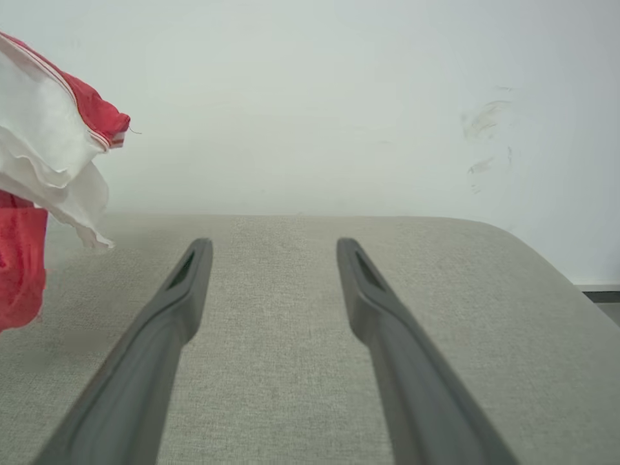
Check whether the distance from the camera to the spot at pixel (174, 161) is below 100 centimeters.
Yes.
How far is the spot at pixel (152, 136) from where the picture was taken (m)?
Approximately 0.563 meters.
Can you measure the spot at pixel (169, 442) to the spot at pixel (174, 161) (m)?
Approximately 0.513 meters.
